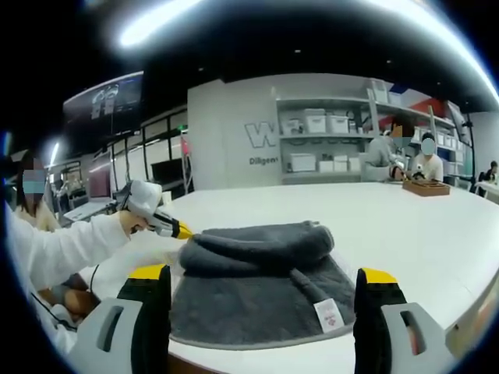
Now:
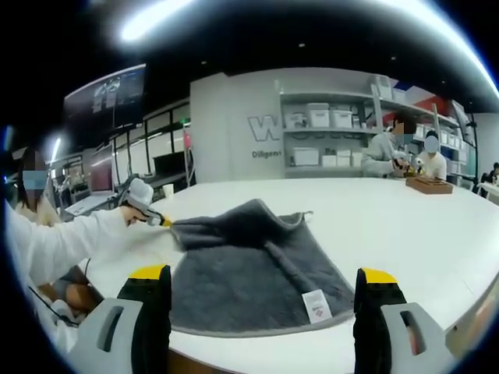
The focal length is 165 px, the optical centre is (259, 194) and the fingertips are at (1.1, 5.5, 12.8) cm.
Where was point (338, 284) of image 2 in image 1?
[349, 291]
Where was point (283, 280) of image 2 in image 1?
[293, 290]
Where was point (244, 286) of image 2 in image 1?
[253, 296]
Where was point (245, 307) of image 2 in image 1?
[256, 318]
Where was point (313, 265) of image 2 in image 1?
[322, 273]
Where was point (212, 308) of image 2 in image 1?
[221, 319]
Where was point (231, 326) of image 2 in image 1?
[241, 339]
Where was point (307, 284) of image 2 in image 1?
[318, 293]
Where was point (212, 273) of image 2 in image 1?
[220, 284]
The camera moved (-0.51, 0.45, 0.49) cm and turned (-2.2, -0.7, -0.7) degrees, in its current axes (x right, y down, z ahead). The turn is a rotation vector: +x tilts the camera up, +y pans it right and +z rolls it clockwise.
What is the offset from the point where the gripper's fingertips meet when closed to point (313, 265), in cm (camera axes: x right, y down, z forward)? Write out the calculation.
Match in image 1: (322, 273)
Lens distortion: too large to triangulate
Depth ≈ 27.9 cm
Right of the camera ≈ 10.1 cm
Down from the camera ≈ 13.3 cm
Offset = (right, down, depth) - fingertips = (10.1, 13.3, 27.9) - (1.1, 5.5, 12.8) = (9.0, 7.8, 15.1) cm
Between the fingers? no
